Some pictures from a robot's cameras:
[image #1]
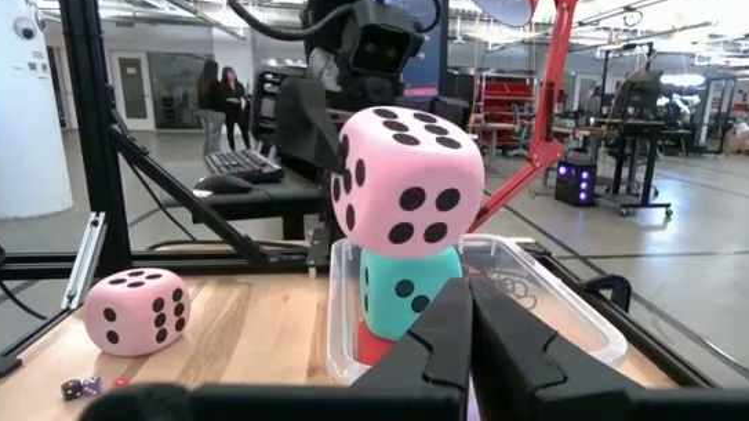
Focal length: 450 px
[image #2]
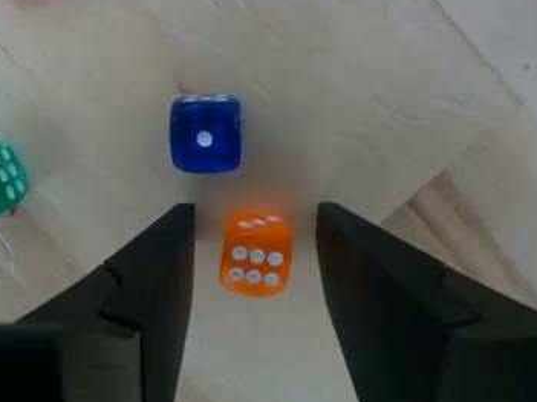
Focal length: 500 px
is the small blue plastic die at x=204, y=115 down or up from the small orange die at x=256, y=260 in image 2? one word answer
up

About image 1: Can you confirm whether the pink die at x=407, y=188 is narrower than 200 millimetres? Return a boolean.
true

